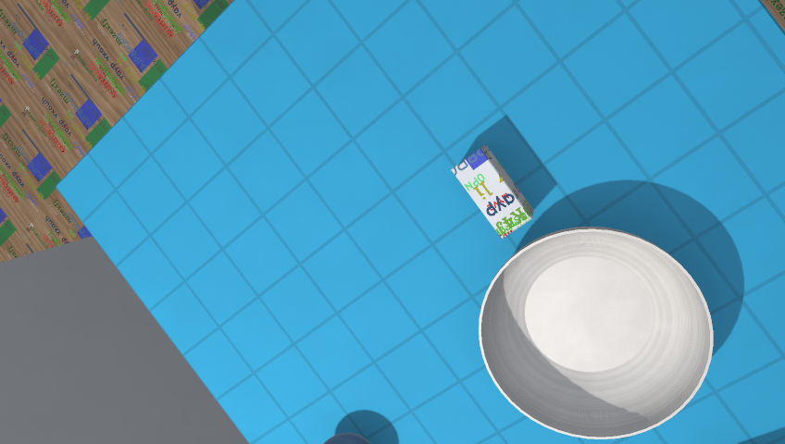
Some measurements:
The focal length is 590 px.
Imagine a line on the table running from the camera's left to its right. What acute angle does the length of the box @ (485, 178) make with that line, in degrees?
52

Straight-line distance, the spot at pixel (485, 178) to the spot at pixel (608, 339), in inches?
6.3

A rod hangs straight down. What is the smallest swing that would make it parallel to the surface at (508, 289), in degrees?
47

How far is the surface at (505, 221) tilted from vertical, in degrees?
90

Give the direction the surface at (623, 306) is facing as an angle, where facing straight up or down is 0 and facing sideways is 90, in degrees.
0

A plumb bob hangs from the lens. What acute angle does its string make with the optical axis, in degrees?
19

